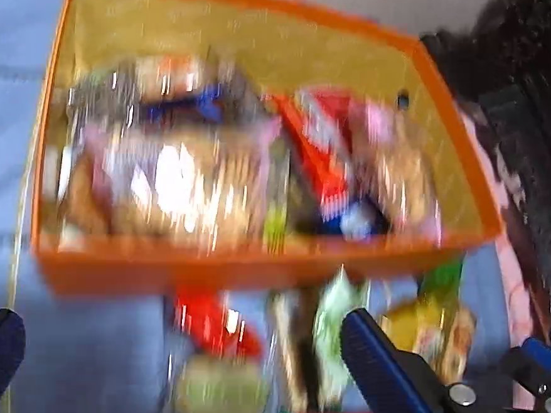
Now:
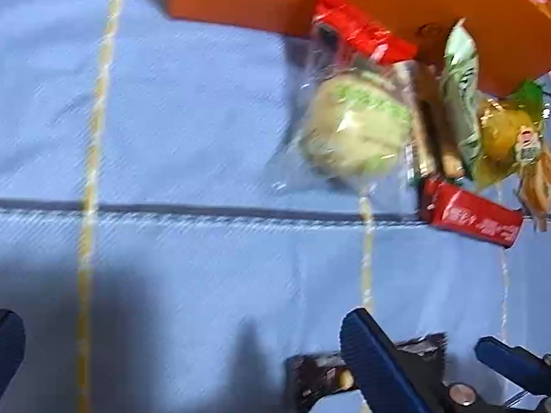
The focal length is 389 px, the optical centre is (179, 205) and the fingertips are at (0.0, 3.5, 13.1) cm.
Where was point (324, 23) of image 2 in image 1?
[184, 326]
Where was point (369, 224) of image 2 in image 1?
out of view
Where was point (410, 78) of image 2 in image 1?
[289, 318]
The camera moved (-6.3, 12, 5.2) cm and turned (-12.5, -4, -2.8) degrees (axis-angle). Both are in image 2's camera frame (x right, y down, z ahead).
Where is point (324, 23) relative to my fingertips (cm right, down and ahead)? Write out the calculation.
Same point in image 1: (184, 326)
Lens distortion: too large to triangulate
Estimated depth: about 18.4 cm
Right of the camera: about 7.8 cm
Down from the camera: about -9.9 cm
Offset = (right, down, depth) - fingertips = (7.8, -9.9, 18.4) - (0.0, 3.5, 13.1) = (7.8, -13.4, 5.3) cm
Is that point where the fingertips would close? no
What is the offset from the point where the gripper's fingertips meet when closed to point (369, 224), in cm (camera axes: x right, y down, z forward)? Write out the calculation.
Same point in image 1: out of view, so can't triangulate
Estimated depth: about 21.6 cm
Right of the camera: about 11.6 cm
Down from the camera: about 1.2 cm
Offset = (right, down, depth) - fingertips = (11.6, 1.2, 21.6) - (0.0, 3.5, 13.1) = (11.6, -2.3, 8.5) cm
Is that point where the fingertips would close? no
